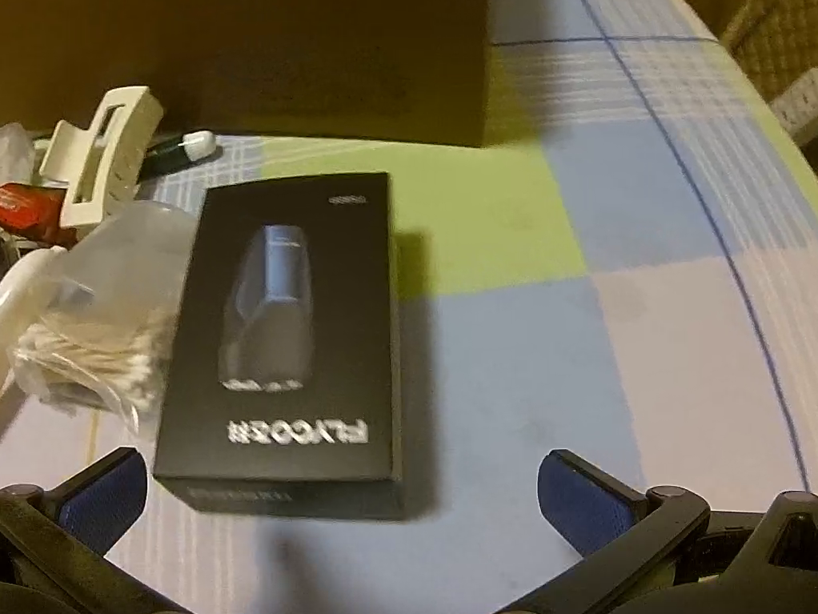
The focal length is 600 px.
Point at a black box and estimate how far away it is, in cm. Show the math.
Location: (282, 334)
Edges: (174, 345), (395, 345)
Apparent size = 395 - 174 = 221 px
Actual size ≈ 8.2 cm
Distance from the camera = focal length × actual size / apparent size = 600 × 8.2 / 221 = 22.3 cm
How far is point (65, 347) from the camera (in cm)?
24.5
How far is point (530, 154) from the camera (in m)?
0.287
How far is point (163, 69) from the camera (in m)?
0.305
